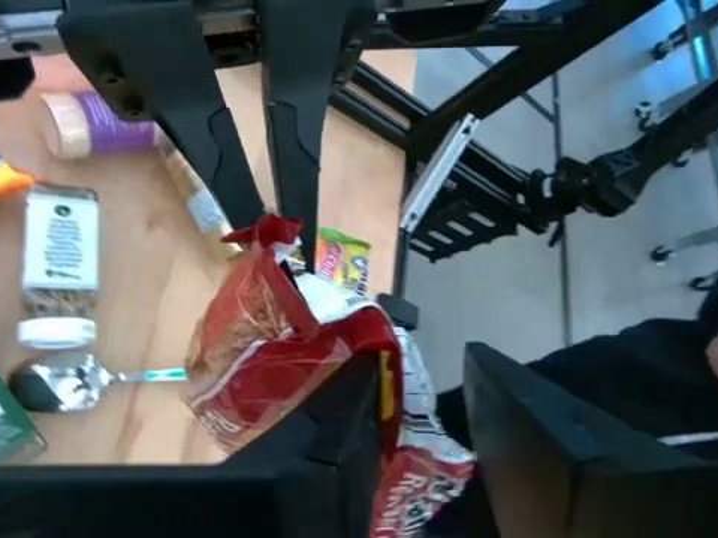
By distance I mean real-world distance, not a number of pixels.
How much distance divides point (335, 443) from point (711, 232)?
12.686 ft

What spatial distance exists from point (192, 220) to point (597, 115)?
353.1 cm

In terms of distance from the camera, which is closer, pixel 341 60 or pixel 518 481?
pixel 518 481

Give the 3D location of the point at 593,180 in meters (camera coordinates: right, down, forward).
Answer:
(0.321, -0.122, 0.653)

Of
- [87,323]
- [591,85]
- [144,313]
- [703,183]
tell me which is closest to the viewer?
[87,323]

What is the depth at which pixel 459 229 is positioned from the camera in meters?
0.756

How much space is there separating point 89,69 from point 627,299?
3.186 m

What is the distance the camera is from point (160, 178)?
16.60 inches

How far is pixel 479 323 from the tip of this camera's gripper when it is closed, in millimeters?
1922

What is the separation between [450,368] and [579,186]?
122.8cm

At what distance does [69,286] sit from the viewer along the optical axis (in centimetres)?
31.9

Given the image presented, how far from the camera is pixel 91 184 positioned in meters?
0.387

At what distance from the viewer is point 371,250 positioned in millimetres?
549

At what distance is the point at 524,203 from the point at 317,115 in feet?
2.161

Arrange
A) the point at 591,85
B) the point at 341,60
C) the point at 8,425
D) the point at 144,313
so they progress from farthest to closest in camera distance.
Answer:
the point at 591,85
the point at 144,313
the point at 8,425
the point at 341,60

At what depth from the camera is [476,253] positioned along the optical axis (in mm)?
2083

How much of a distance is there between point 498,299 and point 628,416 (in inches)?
54.92

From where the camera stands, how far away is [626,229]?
10.122 feet

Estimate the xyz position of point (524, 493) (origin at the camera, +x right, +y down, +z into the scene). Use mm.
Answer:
(26, 36, 76)

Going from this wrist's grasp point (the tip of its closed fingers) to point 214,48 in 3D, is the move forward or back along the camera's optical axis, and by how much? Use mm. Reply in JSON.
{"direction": "forward", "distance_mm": 30}

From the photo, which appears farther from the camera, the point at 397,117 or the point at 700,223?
the point at 700,223

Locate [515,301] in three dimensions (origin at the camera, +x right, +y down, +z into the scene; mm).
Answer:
(702, 144, 2151)

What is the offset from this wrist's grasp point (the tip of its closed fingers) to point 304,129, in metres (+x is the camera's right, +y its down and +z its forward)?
(-0.028, -0.057, 0.020)

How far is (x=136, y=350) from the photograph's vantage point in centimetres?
37.3

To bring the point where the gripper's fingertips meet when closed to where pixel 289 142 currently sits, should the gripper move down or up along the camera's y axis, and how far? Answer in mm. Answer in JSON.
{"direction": "up", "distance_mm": 54}

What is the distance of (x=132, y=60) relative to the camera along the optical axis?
0.112m
